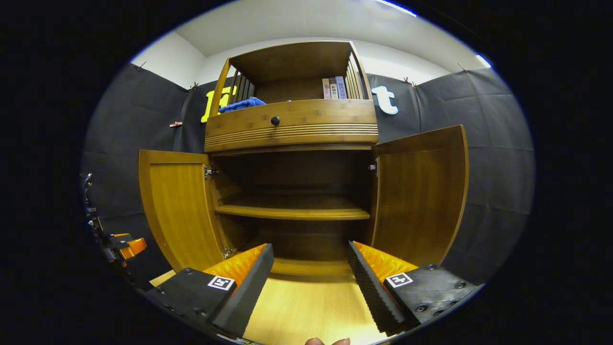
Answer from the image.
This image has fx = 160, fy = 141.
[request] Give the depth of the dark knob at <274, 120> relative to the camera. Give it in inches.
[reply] 15.3 inches.
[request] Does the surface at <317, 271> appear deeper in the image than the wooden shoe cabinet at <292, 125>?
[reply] Yep.
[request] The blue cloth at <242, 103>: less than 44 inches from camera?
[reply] Yep.
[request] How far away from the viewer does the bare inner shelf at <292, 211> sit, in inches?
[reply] 19.3 inches.
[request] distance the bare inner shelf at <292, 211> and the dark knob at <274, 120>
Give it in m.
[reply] 0.324 metres.
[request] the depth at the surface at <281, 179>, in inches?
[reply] 32.2 inches.
